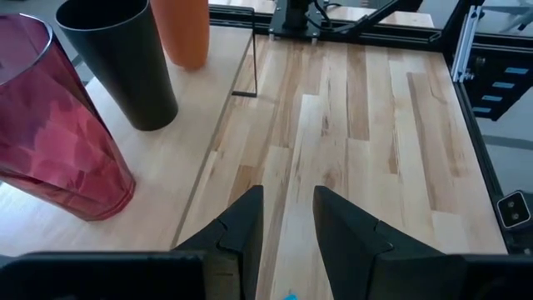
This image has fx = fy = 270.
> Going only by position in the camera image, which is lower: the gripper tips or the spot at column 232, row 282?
the spot at column 232, row 282
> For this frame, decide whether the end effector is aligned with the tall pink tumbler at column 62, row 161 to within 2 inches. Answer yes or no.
no
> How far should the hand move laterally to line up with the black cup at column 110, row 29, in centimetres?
left: 13.5 centimetres
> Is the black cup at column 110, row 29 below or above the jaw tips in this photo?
above
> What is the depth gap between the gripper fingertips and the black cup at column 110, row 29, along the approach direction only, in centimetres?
~13.3 centimetres
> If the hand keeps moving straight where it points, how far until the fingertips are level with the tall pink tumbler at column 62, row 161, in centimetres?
~7.7 centimetres
